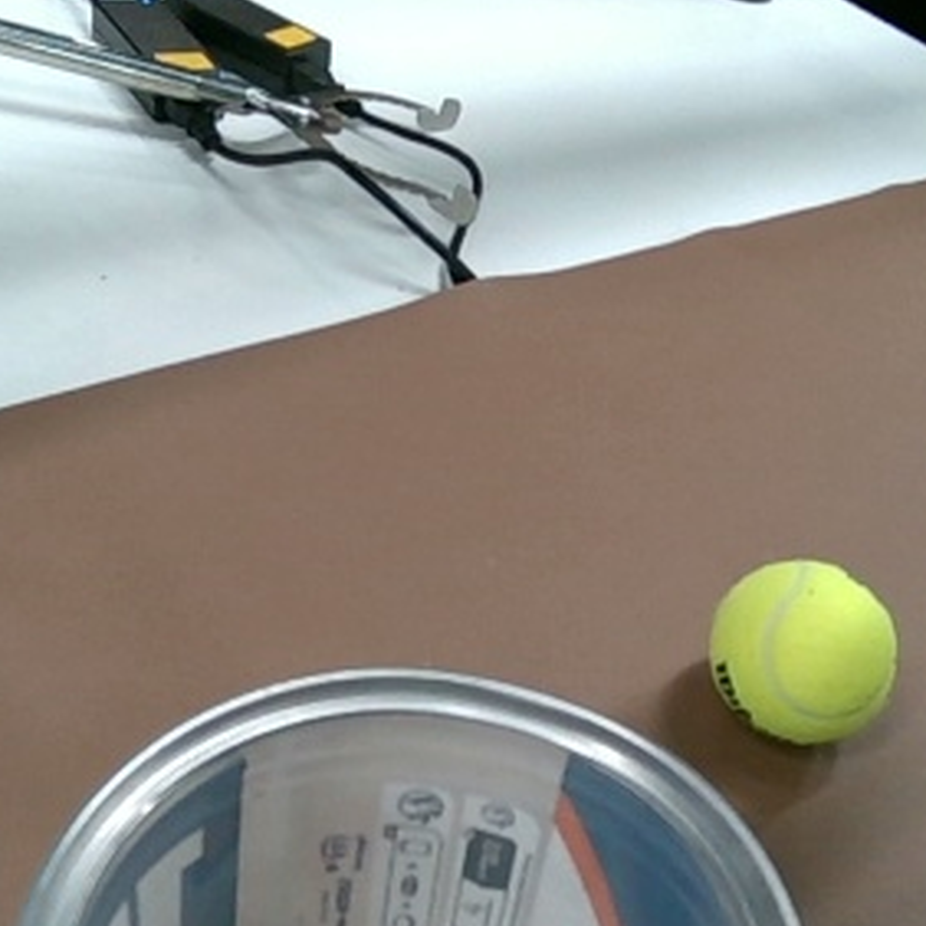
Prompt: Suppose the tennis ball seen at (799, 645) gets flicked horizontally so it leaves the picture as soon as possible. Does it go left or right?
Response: Right.

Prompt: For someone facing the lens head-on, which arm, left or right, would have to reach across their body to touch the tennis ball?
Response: Right.

